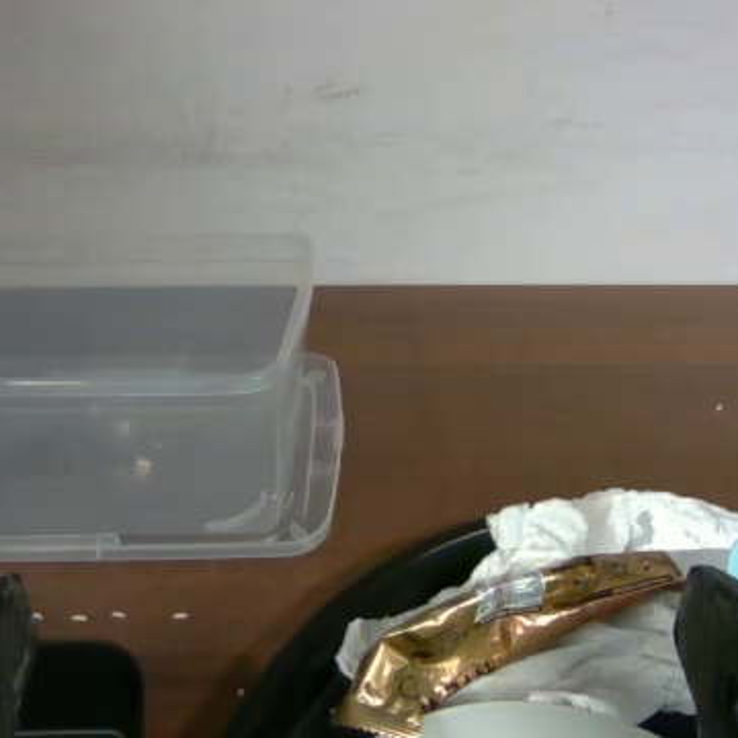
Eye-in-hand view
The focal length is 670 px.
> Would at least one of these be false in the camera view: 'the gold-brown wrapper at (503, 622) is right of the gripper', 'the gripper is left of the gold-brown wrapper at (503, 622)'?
no
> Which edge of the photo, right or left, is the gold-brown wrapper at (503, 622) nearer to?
right
